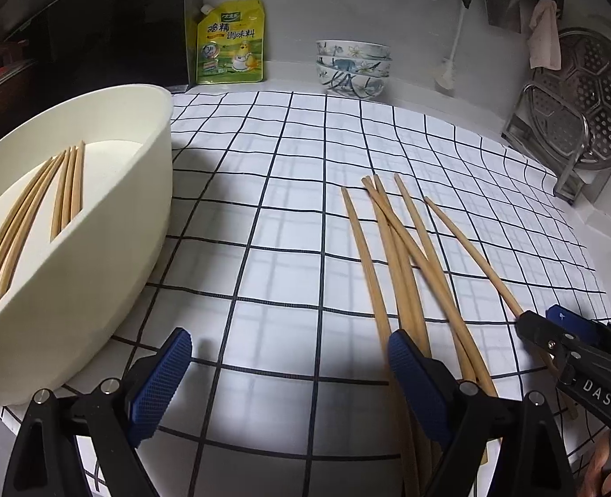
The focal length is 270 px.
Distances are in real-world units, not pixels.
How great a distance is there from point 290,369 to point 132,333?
8.7 cm

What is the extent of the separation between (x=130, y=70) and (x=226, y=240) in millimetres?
465

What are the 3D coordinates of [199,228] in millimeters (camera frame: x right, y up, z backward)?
(-72, 14, -173)

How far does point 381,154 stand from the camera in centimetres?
27.0

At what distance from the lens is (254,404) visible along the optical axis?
0.348 feet

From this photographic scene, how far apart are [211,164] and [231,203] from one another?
61mm

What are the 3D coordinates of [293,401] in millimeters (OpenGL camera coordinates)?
(-5, -70, -110)

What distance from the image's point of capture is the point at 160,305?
0.13 m

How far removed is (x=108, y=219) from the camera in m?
0.08

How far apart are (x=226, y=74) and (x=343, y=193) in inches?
14.61

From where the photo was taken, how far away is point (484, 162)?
314 mm

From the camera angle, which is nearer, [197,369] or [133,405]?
[133,405]

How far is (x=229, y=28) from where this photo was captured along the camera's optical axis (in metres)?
0.36

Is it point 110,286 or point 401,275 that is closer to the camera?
point 110,286

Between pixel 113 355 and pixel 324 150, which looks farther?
pixel 324 150

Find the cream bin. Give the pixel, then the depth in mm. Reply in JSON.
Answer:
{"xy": [113, 244], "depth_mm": 85}

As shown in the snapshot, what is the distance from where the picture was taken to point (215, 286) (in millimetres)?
146

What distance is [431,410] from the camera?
0.07 metres
